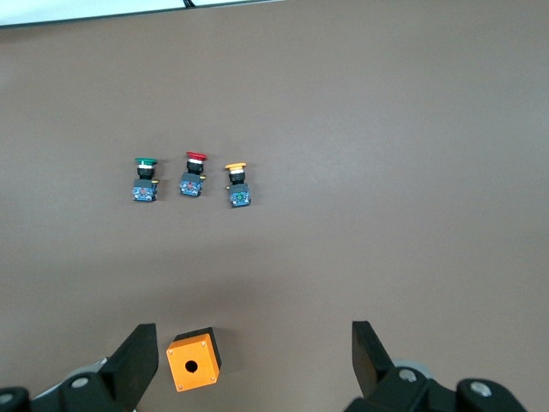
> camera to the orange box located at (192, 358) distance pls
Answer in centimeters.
about 57.6 cm
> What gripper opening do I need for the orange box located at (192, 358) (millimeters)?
about 85 mm
